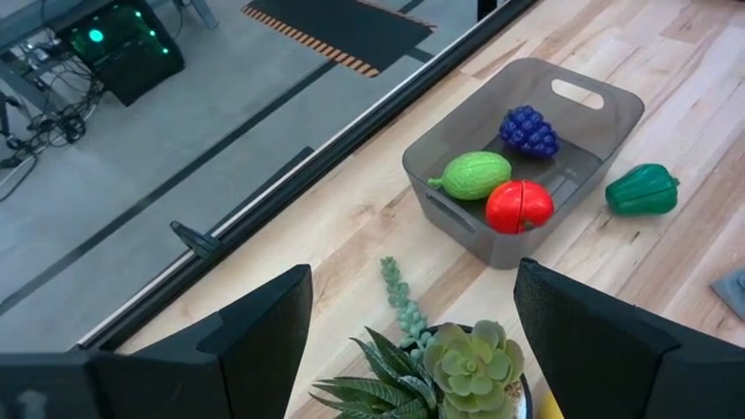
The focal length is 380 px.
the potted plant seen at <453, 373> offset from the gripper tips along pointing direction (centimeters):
10
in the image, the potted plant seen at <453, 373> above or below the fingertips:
below
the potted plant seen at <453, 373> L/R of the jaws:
right
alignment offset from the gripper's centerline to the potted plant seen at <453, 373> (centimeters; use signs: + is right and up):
(4, -13)
